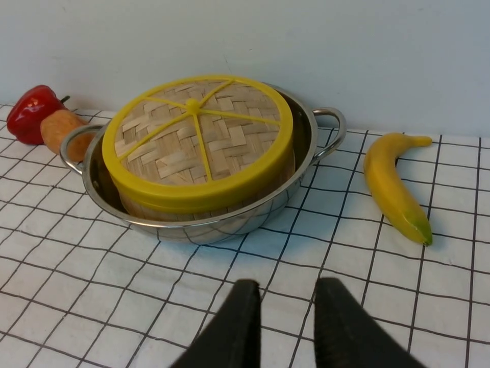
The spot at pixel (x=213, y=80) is 0.098 m above the table.
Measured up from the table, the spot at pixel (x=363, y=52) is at 0.110 m.
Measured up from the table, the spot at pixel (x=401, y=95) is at 0.052 m.
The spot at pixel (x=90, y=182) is 0.072 m above the table.
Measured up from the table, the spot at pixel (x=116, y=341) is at 0.000 m.
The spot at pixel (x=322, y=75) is 0.076 m above the table.
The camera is 0.396 m above the table.
